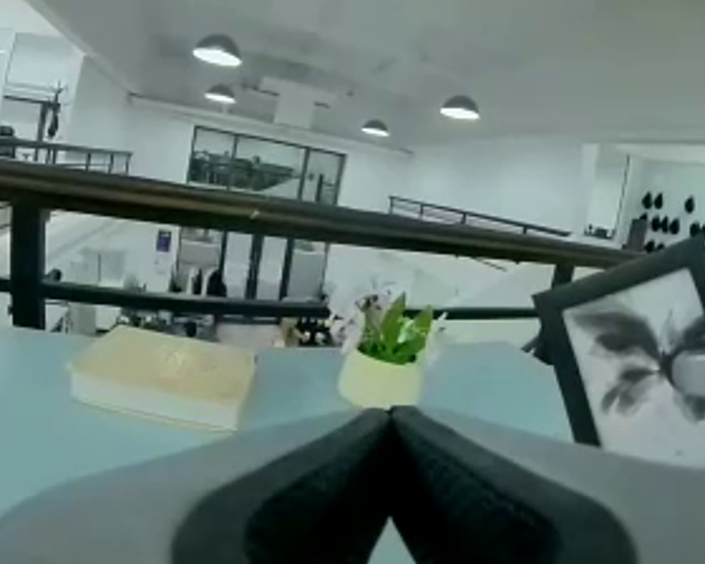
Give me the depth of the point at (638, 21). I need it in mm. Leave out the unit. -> 2631
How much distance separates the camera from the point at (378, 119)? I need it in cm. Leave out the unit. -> 593.1
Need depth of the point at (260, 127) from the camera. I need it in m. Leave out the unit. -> 5.821
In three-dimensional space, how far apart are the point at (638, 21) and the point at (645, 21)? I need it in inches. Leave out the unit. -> 3.2
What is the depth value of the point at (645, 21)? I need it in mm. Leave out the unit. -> 2590
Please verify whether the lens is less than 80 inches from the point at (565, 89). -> nope
